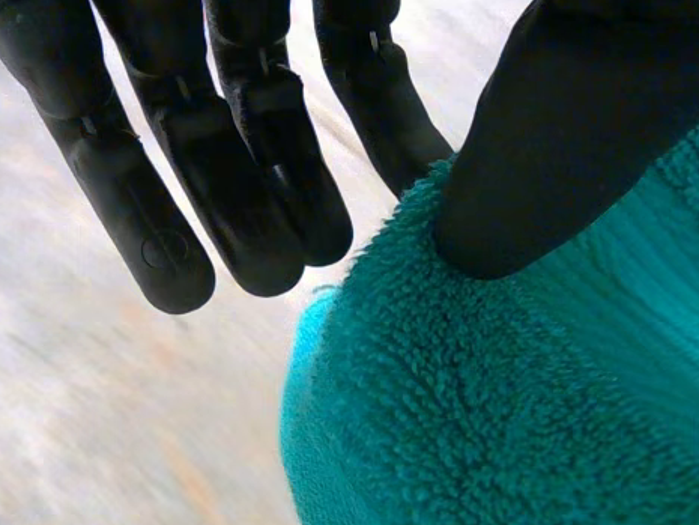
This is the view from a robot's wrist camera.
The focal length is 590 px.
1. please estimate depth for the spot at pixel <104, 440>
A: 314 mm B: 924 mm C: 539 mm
C
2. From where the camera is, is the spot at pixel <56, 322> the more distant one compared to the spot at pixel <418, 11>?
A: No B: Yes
A
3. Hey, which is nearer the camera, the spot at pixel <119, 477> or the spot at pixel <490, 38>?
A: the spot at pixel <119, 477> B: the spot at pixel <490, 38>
A
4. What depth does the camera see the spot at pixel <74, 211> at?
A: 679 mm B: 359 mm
A
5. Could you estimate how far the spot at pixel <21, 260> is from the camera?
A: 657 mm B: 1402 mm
A
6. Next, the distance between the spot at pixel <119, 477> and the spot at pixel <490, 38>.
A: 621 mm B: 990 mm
A
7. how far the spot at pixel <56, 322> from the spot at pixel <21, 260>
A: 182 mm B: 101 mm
B
